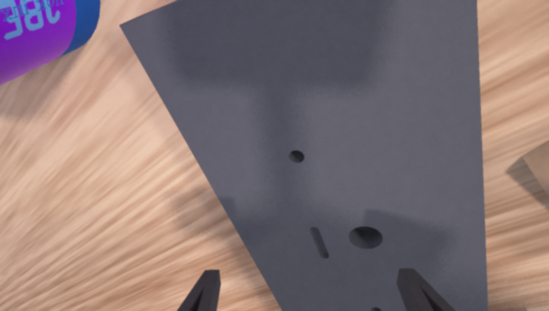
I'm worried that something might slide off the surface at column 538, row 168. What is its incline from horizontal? ~90°
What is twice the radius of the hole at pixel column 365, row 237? ~1.6 centimeters
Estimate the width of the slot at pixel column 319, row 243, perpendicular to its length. ~0.5 centimeters
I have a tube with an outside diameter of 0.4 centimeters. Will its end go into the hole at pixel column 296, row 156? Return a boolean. true
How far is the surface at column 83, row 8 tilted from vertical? ~0°
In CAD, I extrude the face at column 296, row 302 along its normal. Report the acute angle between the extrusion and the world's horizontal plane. ~90°
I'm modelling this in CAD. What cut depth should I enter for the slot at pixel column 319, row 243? ~0.3 centimeters
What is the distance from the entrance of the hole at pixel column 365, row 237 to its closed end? ~1.2 centimeters
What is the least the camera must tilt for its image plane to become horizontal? ~38°
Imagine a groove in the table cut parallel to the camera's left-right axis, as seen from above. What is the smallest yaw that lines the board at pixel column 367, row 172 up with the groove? ~70°
